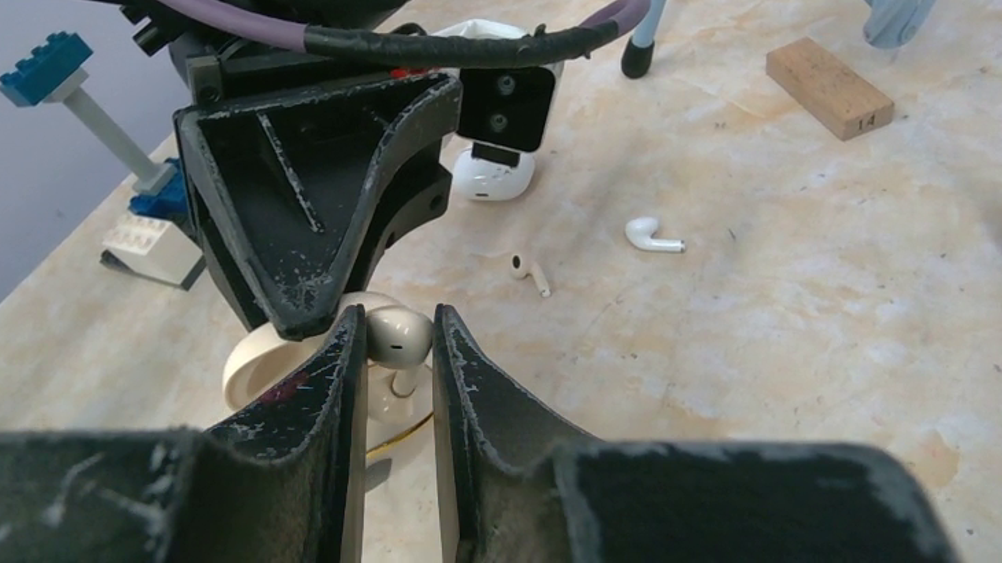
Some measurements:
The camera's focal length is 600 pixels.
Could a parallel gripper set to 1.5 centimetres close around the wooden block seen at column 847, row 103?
no
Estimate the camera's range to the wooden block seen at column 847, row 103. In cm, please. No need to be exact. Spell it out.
thirty-one centimetres
